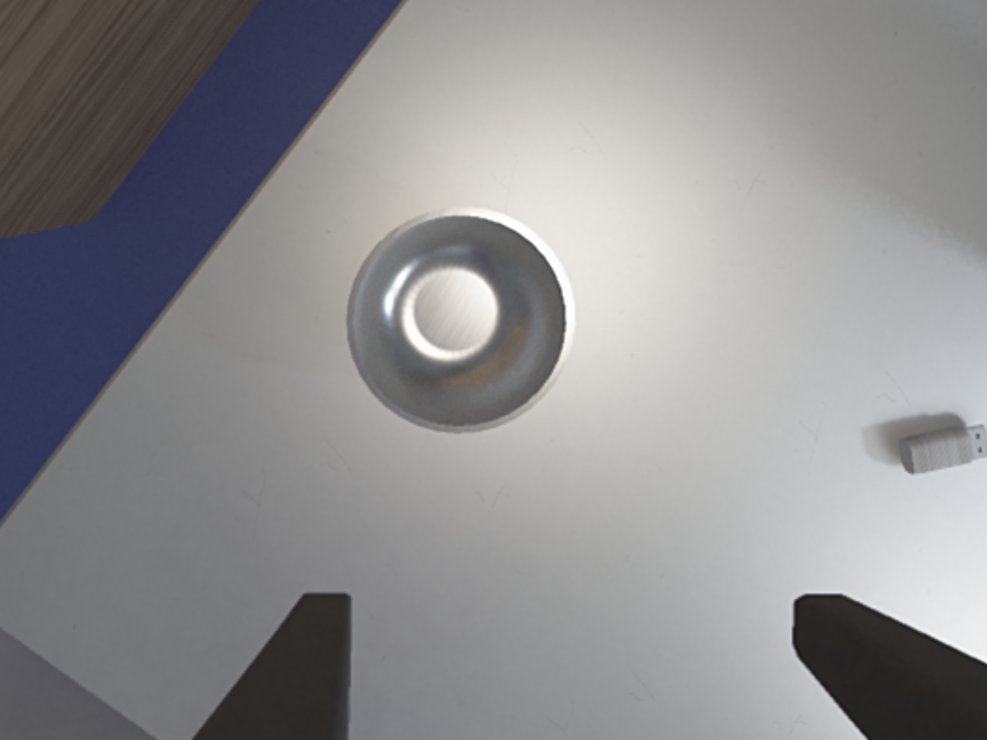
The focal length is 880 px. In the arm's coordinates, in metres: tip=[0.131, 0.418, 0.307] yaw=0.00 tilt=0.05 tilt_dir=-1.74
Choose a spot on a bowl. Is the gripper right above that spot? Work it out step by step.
Bowl: pixel (460, 320)
Where the gripper would land: (436, 312)
Offset right in the image ≈ 0.010 m
Offset up in the image ≈ -0.004 m
Image right, in the arm's axes = (cos(yaw), sin(yaw)) = (cos(0.00), sin(0.00)) = (1.000, 0.000)
Image up, in the arm's axes = (-sin(yaw), cos(yaw)) = (0.000, 1.000)
Move = offset right × image right + offset up × image up = 0.010 × (1.000, 0.000) + (-0.004) × (0.000, 1.000) = (0.010, -0.004) m
Target = tip + move = (0.131, 0.418) + (0.010, -0.004) = (0.141, 0.414) m
Length of the move = √(0.010² + (-0.004)²) = 0.011 m
Lined up (within 0.02 m)? 0.011 < 0.02, so yes
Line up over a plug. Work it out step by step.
Plug: pixel (942, 447)
Where the gripper would land: (436, 312)
Offset right in the image ≈ 0.219 m
Offset up in the image ≈ -0.057 m
Image right, in the arm's axes = (cos(yaw), sin(yaw)) = (cos(0.00), sin(0.00)) = (1.000, 0.000)
Image up, in the arm's axes = (-sin(yaw), cos(yaw)) = (0.000, 1.000)
Move = offset right × image right + offset up × image up = 0.219 × (1.000, 0.000) + (-0.057) × (0.000, 1.000) = (0.219, -0.057) m
Target = tip + move = (0.131, 0.418) + (0.219, -0.057) = (0.350, 0.361) m
Length of the move = √(0.219² + (-0.057)²) = 0.226 m
Lined up before the move (within 0.02 m)? 0.226 ≥ 0.02, so no
